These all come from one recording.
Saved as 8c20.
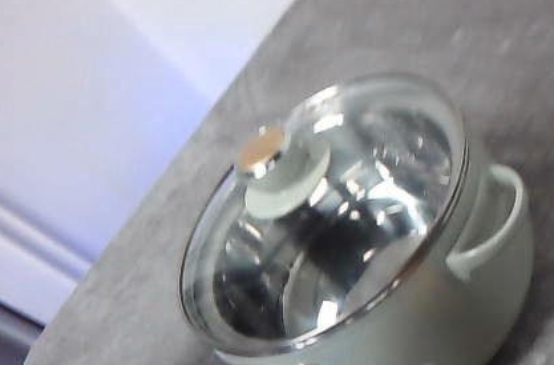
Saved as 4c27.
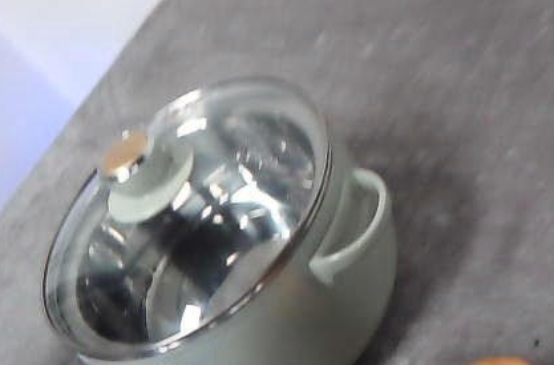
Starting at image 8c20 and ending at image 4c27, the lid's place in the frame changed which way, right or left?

left

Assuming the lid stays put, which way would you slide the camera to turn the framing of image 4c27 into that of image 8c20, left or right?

left

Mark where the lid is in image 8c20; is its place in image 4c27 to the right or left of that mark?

left

